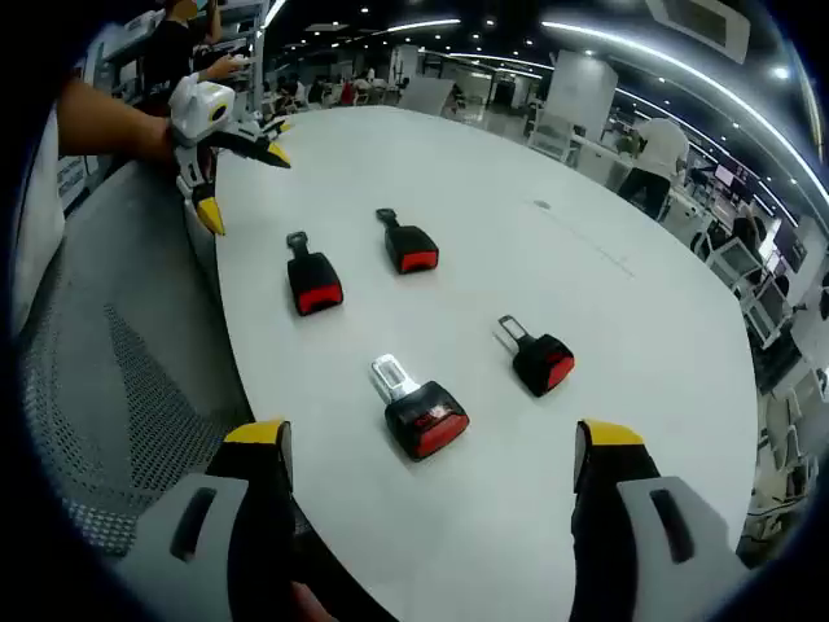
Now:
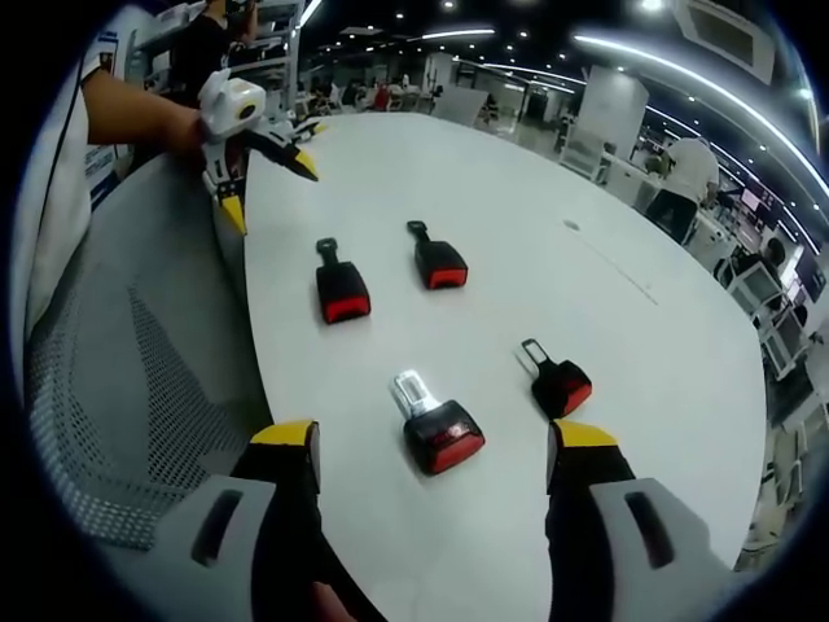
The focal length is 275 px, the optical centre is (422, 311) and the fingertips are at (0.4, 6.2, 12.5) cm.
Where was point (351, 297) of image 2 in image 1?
[323, 287]
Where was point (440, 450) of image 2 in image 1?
[424, 433]
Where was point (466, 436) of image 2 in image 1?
[449, 416]
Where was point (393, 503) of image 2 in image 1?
[381, 492]
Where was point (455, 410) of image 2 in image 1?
[435, 390]
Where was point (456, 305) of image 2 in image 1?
[429, 287]
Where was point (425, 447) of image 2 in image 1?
[408, 431]
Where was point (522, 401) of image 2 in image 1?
[503, 377]
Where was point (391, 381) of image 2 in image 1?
[369, 367]
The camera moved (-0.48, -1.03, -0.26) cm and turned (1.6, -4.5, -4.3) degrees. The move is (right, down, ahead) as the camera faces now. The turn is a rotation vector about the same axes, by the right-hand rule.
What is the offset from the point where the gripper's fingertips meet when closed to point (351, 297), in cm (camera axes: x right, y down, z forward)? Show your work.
Match in image 1: (323, 287)
Lens distortion: small
Without the rotation = (323, 287) rotated by (-1.6, 4.5, 4.3) degrees = (349, 289)
Disparity in y = 289 − 297 = -8 px, too small to triangulate
Depth by eye ≈ 27.6 cm
Right of the camera ≈ -7.3 cm
Down from the camera ≈ -1.4 cm
Offset = (right, down, depth) − fingertips = (-7.3, -1.4, 27.6) − (0.4, 6.2, 12.5) = (-7.7, -7.6, 15.1) cm
Between the fingers? no
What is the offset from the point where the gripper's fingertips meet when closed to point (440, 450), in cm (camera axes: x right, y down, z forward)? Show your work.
Match in image 1: (424, 433)
Lens distortion: small
Without the rotation = (424, 433) rotated by (-1.6, 4.5, 4.3) degrees = (436, 443)
Disparity in y = 443 − 450 = -7 px, too small to triangulate
Depth by eye ≈ 18.5 cm
Right of the camera ≈ 1.3 cm
Down from the camera ≈ 10.4 cm
Offset = (right, down, depth) − fingertips = (1.3, 10.4, 18.5) − (0.4, 6.2, 12.5) = (0.9, 4.2, 6.0) cm
Between the fingers? no
